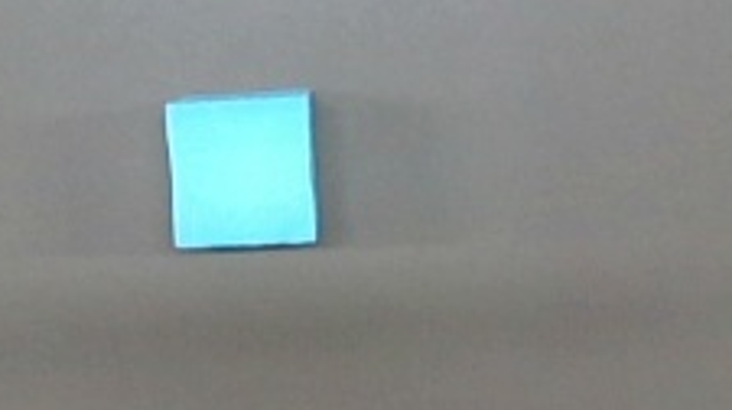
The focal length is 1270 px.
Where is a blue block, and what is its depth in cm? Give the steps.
Pixel: (245, 167)
Edges: (237, 94), (247, 250)
Span in pixels = √((247 − 237)² + (250 − 94)²) = 156 px
Real span ≈ 6.7 cm
Distance from the camera = focal length × real span ÷ span in pixels = 1270 × 6.7 ÷ 156 = 54.5 cm
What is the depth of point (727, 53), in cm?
56.6
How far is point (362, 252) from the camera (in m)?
0.582
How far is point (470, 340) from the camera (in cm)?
58.9
